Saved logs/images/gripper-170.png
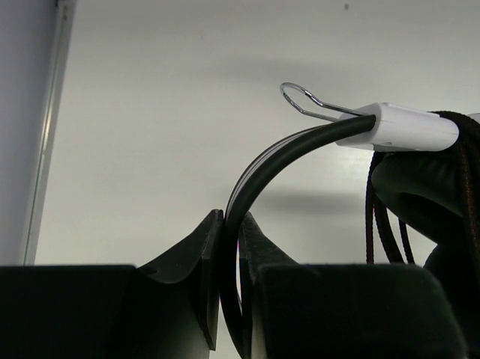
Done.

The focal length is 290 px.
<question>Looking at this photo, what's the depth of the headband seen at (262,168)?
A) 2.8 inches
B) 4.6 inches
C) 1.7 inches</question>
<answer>B</answer>
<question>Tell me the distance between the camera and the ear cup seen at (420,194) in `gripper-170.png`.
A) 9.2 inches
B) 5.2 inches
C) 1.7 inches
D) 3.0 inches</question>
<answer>B</answer>
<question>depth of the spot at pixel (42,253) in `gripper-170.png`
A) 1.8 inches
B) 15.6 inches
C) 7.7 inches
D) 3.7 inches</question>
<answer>B</answer>
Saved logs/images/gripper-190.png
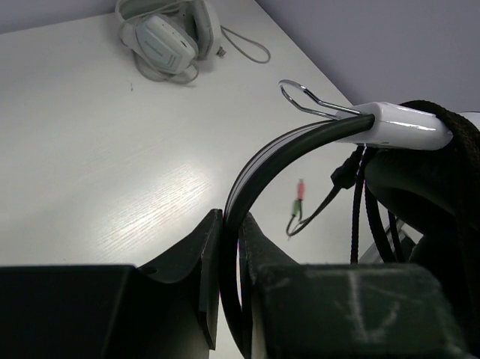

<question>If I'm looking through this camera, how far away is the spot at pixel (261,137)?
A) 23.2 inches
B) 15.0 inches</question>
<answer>A</answer>
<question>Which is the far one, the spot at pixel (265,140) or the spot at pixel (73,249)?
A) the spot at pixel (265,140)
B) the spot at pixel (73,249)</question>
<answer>A</answer>
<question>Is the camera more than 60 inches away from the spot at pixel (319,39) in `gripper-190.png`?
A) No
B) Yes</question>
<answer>A</answer>
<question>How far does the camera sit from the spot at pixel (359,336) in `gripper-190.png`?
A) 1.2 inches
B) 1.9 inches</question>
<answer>A</answer>
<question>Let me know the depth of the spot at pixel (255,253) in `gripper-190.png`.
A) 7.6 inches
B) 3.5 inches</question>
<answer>B</answer>
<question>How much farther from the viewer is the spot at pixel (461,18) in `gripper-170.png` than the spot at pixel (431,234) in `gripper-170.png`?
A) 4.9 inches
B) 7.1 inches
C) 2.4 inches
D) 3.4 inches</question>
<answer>B</answer>
